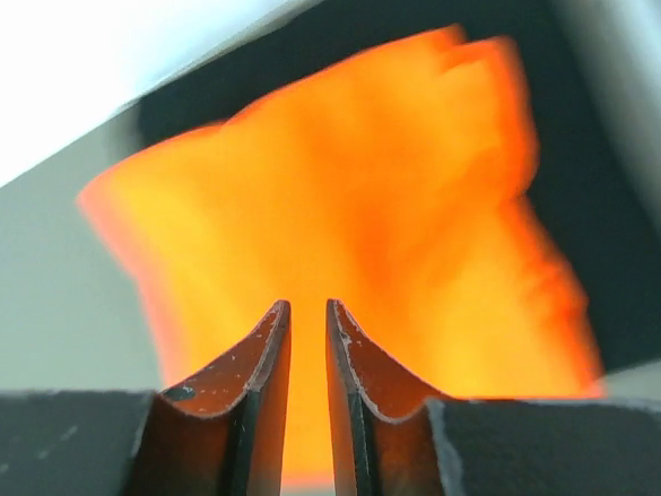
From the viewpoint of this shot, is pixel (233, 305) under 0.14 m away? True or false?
false
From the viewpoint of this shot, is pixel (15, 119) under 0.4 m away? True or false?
true
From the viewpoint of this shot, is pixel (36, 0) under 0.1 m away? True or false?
false
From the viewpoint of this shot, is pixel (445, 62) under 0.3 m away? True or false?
true
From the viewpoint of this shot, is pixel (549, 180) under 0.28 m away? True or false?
true
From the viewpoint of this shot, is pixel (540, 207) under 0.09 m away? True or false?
false
